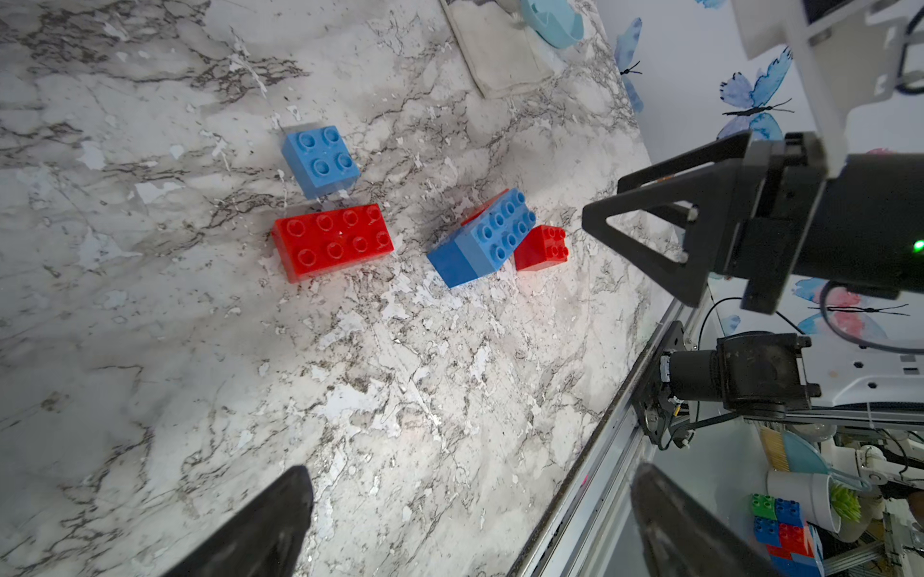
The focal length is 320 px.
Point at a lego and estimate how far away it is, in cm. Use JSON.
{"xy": [315, 153], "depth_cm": 19.8}
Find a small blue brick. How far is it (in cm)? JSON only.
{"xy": [765, 527], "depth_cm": 60.0}
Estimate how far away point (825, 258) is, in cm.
14.3
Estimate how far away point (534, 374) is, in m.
0.314
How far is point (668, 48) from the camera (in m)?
0.567
